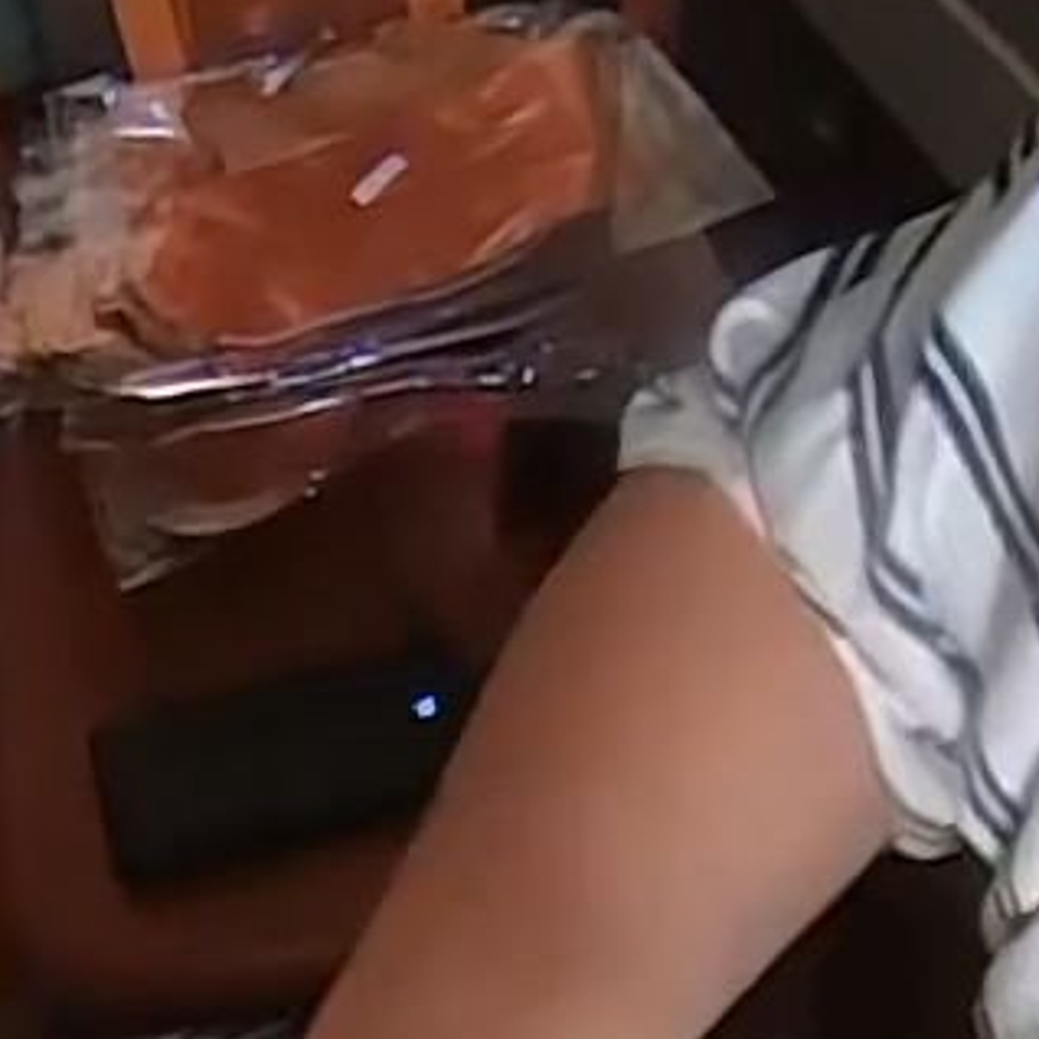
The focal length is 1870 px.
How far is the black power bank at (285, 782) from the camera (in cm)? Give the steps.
Edges: (95, 784), (478, 689)
True span ≈ 16.2 cm
Apparent span = √((478 - 95)² + (784 - 689)²) = 395 px
Distance = focal length × true span / apparent span = 1870 × 16.2 / 395 = 76.7 cm
